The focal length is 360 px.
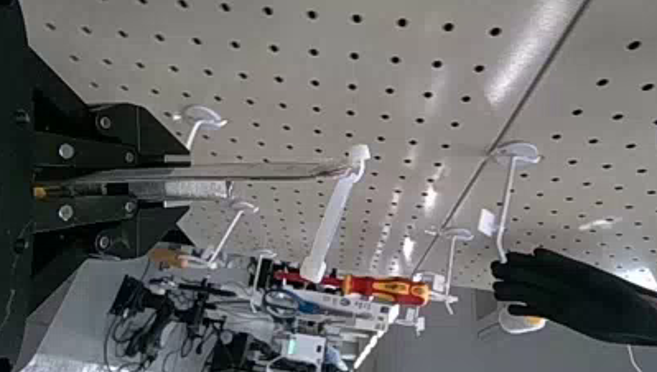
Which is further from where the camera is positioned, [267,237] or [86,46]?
[267,237]

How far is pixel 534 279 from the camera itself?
0.41 m

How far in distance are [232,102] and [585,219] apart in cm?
38.6

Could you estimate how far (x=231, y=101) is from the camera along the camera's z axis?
309 mm

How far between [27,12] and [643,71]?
431 mm

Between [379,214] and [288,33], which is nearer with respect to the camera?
[288,33]

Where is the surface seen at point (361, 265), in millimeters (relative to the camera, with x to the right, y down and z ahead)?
(57, 139, 620)

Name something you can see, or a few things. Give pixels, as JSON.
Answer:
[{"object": "hook", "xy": [335, 214]}]

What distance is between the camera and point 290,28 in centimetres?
23.9

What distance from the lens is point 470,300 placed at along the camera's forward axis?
347.0cm

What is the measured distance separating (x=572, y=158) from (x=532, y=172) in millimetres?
34

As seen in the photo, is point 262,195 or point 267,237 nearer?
point 262,195

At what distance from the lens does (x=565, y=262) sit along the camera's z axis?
39.3 centimetres

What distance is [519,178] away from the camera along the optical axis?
33.9 centimetres

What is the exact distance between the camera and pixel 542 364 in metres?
2.80

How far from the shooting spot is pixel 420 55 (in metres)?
0.24

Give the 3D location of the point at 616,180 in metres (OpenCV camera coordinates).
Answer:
(0.263, -0.005, 0.319)

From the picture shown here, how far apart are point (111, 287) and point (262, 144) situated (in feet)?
6.62
